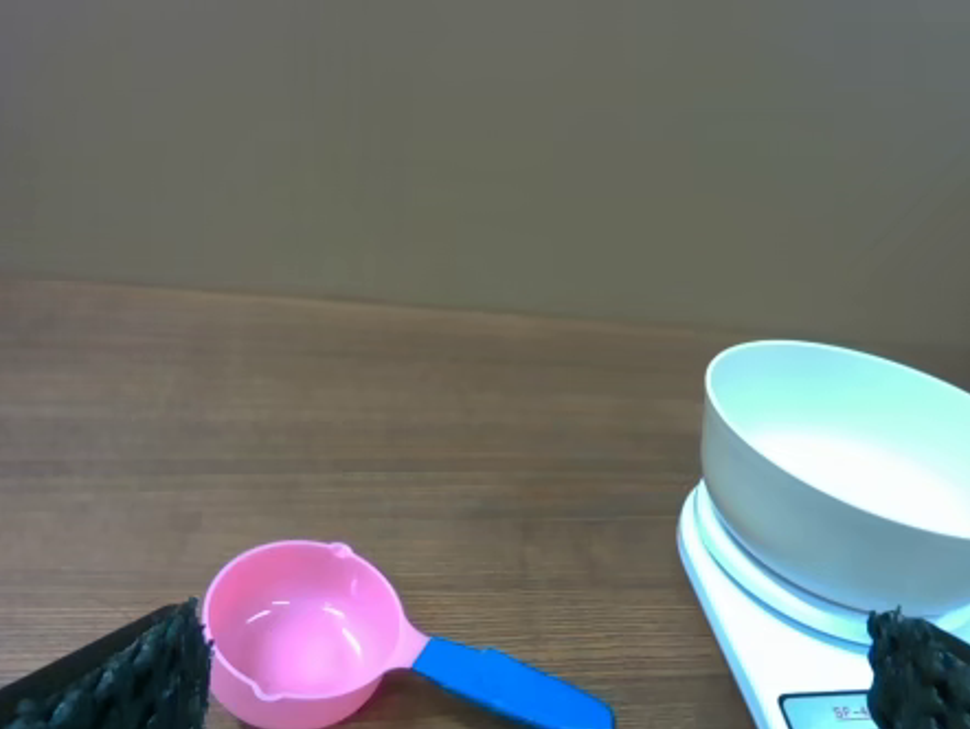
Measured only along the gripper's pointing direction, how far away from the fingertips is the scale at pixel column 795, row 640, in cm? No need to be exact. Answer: Around 16 cm to go.
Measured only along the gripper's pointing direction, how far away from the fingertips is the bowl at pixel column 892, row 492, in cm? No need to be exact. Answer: Around 25 cm to go.
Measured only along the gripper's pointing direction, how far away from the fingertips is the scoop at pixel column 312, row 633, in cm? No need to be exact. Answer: Around 15 cm to go.
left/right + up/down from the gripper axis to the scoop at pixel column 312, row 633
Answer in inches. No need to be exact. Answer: It's 4 in left and 6 in down in the gripper's frame.
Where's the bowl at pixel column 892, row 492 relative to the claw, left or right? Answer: Hmm, right.
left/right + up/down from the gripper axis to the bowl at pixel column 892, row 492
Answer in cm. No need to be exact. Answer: The sideways and vertical offset from the gripper's axis to the bowl at pixel column 892, row 492 is 18 cm right and 14 cm down.
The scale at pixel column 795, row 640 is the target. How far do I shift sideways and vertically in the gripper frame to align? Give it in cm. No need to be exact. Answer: The sideways and vertical offset from the gripper's axis to the scale at pixel column 795, row 640 is 11 cm right and 16 cm down.
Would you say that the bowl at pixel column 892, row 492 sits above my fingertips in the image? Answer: Yes.
